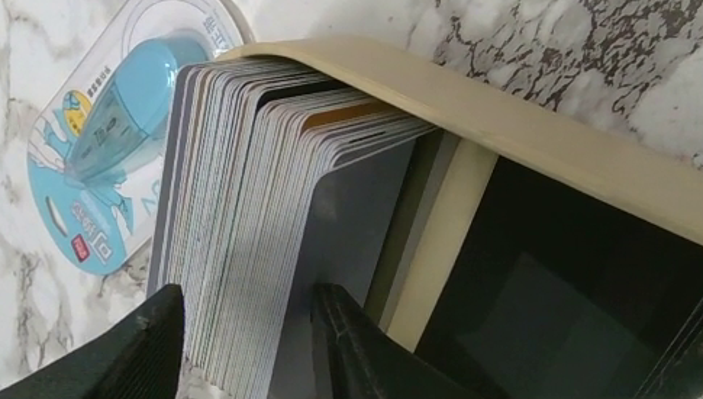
depth to the round blue-and-white packet at pixel (92, 177)	25.0 cm
farther from lens, the gold tin at pixel (586, 177) or the credit cards at pixel (260, 212)	the credit cards
viewer distance to the spot at pixel (423, 93)	13.6 cm
the spot at pixel (337, 141) distance from lens	12.6 cm
